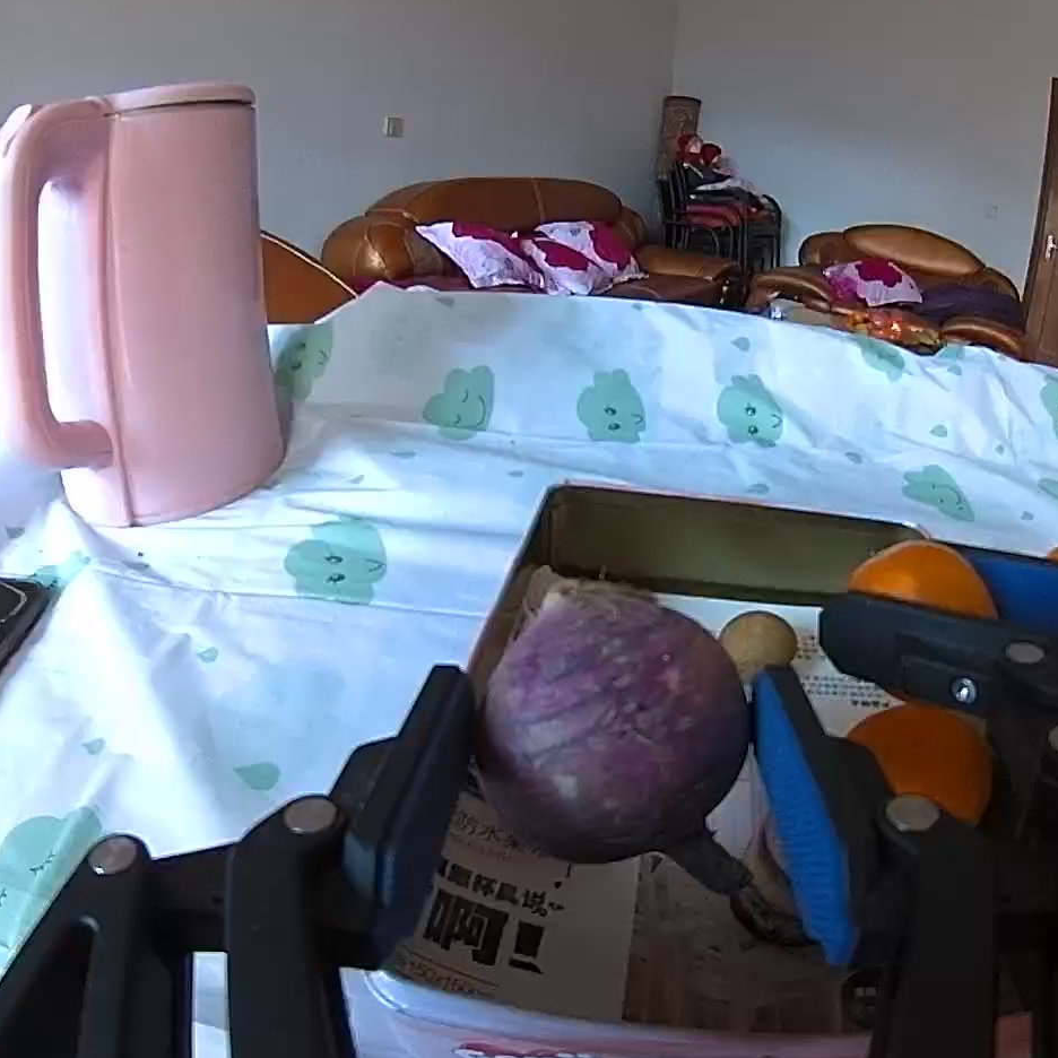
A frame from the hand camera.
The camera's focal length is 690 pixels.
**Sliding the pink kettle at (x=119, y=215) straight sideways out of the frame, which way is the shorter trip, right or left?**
left

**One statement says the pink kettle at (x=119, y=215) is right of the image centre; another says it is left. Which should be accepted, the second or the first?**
the second

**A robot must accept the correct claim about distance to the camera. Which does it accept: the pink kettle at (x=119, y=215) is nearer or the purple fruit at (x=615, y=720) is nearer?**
the purple fruit is nearer

